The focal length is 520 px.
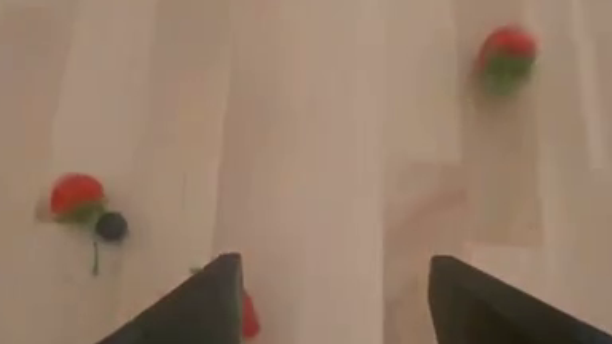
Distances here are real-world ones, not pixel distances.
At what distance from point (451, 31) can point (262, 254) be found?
19.5 cm

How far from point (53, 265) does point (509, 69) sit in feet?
0.926

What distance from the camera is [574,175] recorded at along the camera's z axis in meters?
0.328

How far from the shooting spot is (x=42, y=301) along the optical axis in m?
0.250

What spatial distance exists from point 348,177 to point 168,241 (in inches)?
4.23

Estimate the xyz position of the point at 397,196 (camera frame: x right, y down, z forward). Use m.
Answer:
(0.052, 0.015, 0.303)

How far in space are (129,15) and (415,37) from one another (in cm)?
17.9

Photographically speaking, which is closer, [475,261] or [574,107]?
[475,261]

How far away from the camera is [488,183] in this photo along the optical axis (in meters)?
0.316

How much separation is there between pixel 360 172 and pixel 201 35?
127mm

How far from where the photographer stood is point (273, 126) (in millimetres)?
304

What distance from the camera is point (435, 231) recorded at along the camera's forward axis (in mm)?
300

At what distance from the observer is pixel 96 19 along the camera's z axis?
30.8 cm

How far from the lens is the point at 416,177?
0.310 metres

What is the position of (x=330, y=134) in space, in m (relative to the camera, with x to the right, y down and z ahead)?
(0.014, -0.022, 0.309)

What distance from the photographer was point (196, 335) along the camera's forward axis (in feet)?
0.272

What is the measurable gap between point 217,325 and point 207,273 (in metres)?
0.010

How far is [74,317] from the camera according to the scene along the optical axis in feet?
0.822

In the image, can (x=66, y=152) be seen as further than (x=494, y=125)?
No

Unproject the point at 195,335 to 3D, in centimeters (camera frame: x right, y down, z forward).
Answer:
(-1.8, 2.7, 8.2)

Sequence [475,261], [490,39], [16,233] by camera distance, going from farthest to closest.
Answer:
1. [490,39]
2. [475,261]
3. [16,233]

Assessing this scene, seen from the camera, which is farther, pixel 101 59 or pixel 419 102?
pixel 419 102

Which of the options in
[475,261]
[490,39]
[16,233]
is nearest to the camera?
[16,233]
